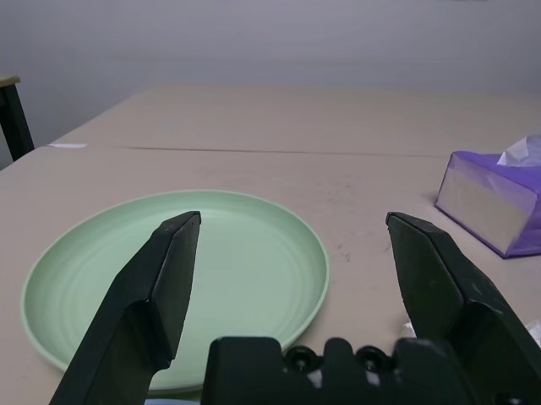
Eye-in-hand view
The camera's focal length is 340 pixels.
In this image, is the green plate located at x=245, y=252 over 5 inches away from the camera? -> Yes.
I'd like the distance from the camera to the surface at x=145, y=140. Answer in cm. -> About 52.5 centimetres.
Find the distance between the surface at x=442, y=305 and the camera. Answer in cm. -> Its depth is about 8.5 centimetres.
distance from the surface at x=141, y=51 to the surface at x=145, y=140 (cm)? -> Just about 88.2 centimetres.
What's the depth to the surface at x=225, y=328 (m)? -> Close to 0.195 metres.
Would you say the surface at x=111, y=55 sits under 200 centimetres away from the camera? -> Yes.
